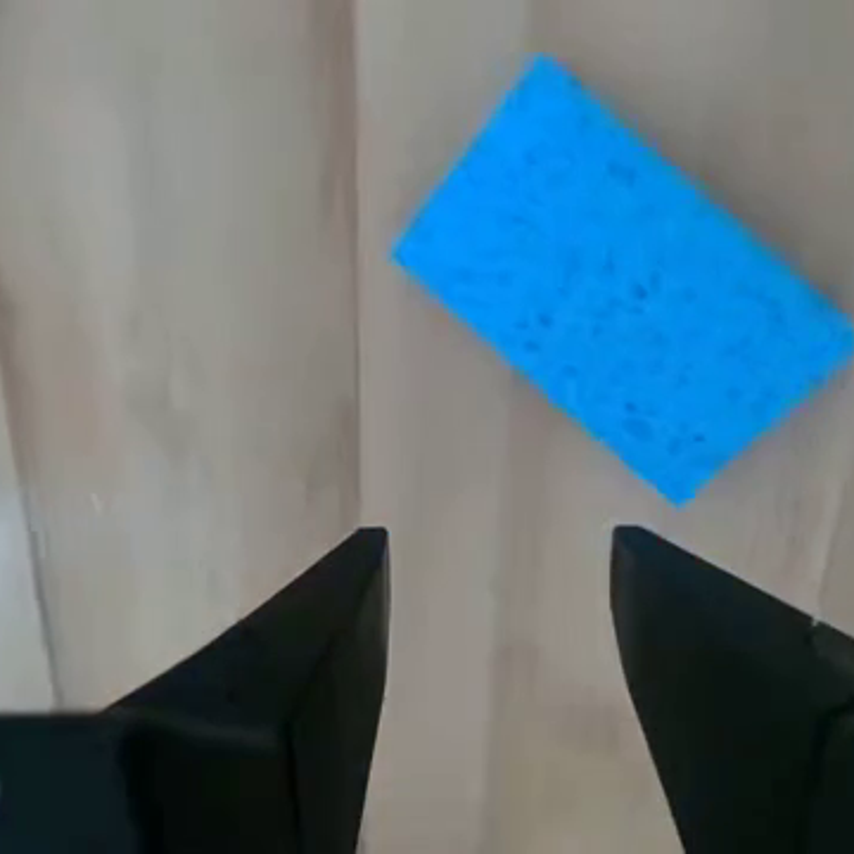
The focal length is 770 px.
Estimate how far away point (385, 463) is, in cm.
24.2
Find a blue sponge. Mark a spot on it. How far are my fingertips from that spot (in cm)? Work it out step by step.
Where the fingertips would meet: at (506, 568), depth ≈ 11.0 cm
Blue sponge: at (580, 252), depth ≈ 19.3 cm
Forward = object depth - fingertip depth = 19.3 - 11.0 = 8.3 cm
Right of the fingertips ≈ 2.6 cm
Down from the fingertips ≈ -6.5 cm
Distance = √(forward² + right² + down²) = √(8.3² + 2.6² + (-6.5)²) = 10.9 cm
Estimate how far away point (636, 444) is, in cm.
20.3
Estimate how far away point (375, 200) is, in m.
0.217
